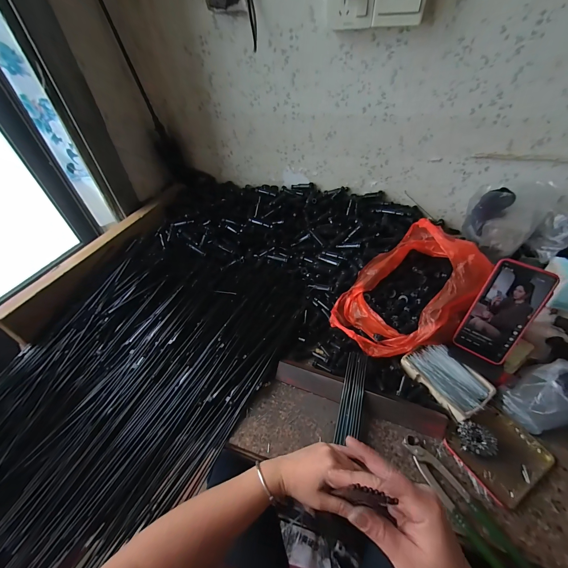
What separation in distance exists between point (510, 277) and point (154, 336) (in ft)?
2.09

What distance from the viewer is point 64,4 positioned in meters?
0.54

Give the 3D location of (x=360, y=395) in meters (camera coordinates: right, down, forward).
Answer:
(0.130, 0.191, 0.456)

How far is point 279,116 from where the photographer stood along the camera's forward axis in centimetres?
69.2

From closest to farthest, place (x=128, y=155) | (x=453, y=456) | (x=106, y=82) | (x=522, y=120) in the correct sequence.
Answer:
(x=453, y=456)
(x=522, y=120)
(x=106, y=82)
(x=128, y=155)

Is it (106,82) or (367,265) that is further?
(106,82)

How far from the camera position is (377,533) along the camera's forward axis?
0.21m

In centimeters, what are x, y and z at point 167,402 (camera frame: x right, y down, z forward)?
(-19.9, 20.4, 45.9)

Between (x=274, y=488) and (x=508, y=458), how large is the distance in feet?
1.16

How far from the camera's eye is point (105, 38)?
0.63 meters

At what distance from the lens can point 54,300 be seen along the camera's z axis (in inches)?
21.20

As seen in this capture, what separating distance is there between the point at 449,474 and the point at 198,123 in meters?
0.98

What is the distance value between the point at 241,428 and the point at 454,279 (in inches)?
18.01

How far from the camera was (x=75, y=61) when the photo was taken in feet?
1.90

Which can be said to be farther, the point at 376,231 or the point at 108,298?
the point at 376,231

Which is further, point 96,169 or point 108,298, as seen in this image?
point 96,169

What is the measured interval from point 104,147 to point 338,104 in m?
0.58

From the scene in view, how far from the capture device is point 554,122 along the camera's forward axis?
1.757 feet

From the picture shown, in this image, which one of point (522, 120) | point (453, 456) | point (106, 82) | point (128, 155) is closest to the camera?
point (453, 456)

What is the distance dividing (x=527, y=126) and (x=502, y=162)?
0.244 ft

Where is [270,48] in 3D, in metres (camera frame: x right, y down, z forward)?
(-0.030, -0.536, 0.608)

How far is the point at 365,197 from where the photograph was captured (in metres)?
0.73

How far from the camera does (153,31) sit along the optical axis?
0.65 metres
